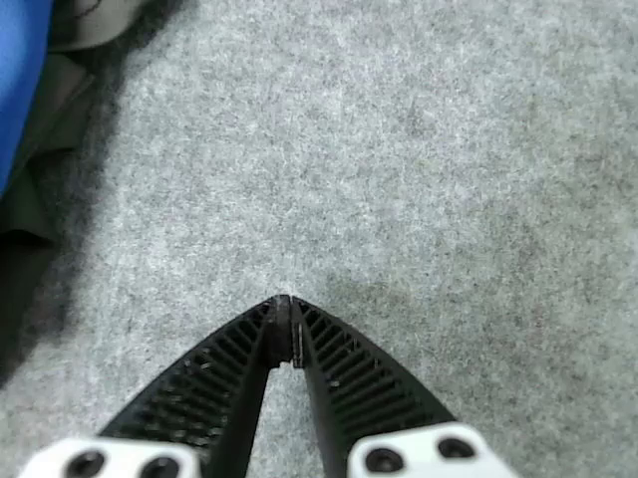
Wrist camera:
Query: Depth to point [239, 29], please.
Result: Estimated at 15.8 cm.
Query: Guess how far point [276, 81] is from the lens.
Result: Maybe 15.3 cm.
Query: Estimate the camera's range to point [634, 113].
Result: 13.6 cm, roughly.
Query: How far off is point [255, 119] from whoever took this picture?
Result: 15.3 cm or so.
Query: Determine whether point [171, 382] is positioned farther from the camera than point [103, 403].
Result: no
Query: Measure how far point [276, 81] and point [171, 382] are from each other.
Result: That's roughly 10.3 cm.
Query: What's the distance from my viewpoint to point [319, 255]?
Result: Looks like 14.3 cm.
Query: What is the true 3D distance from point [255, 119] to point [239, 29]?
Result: About 3.3 cm.
